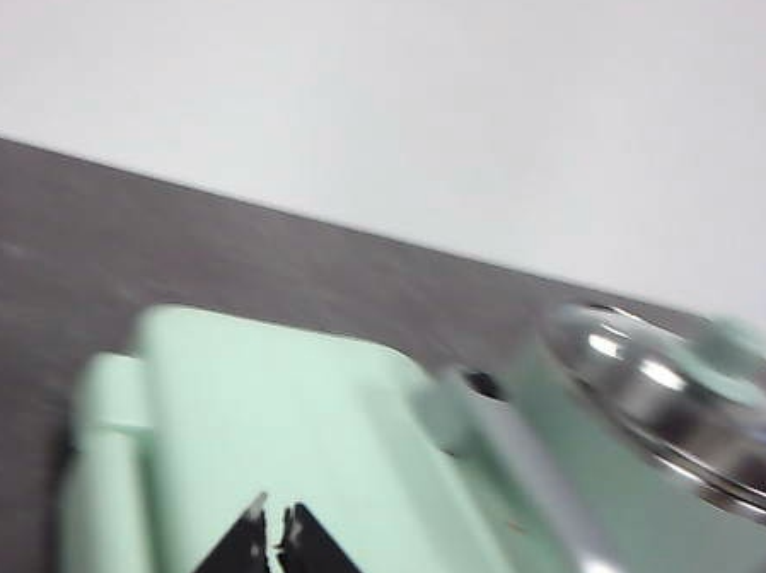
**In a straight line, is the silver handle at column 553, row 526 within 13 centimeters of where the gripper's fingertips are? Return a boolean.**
false

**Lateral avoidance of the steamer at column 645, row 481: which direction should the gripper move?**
left

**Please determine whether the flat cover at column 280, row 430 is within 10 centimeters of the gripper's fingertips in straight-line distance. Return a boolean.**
false

